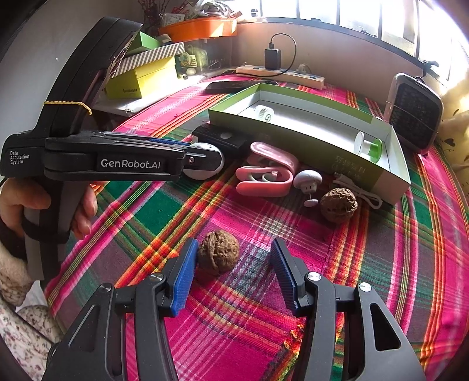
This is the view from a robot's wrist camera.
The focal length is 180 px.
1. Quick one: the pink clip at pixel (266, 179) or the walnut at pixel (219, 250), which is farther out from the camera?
pink clip
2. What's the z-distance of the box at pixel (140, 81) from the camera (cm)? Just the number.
36.5
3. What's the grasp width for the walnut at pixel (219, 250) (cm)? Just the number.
2.5
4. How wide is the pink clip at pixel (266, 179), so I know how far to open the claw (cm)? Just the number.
4.3
